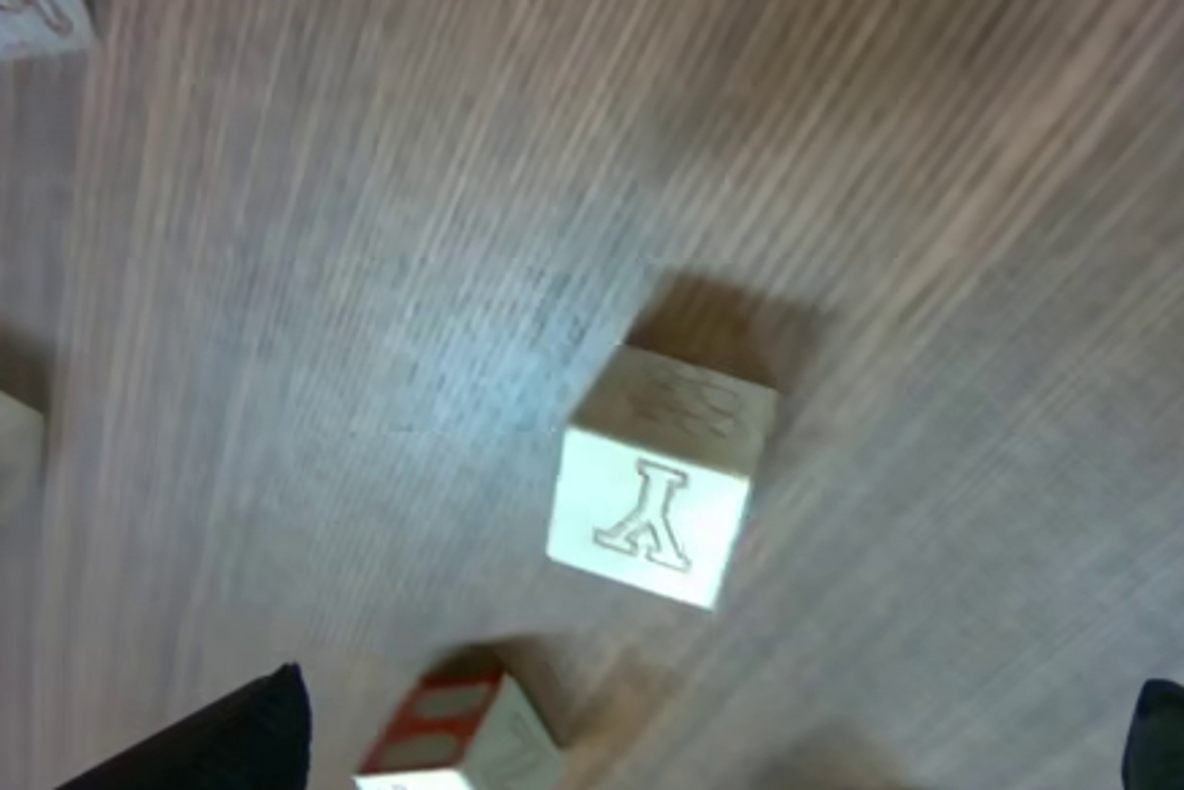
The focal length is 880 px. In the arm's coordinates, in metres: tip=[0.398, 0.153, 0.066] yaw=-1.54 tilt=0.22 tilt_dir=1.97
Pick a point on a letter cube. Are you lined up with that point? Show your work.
Letter cube: at (661, 490)
Where the gripper would land: (804, 387)
Error right in the picture: about -0.019 m
Error up in the picture: about -0.005 m
Picture right, in the arm's axes = (cos(yaw), sin(yaw)) = (cos(-1.54), sin(-1.54)) = (0.031, -1.000)
Picture up, in the arm's axes = (-sin(yaw), cos(yaw)) = (1.000, 0.031)
Move = error right * picture right + error up * picture up = -0.019 * (0.031, -1.000) + (-0.005) * (1.000, 0.031) = (-0.006, 0.019) m
New position = tip + move = (0.398, 0.153) + (-0.006, 0.019) = (0.392, 0.172) m
Distance to move = sqrt((-0.006)^2 + 0.019^2) = 0.01992 m
Lined up (within 0.02 m)? 0.01992 < 0.02, so yes
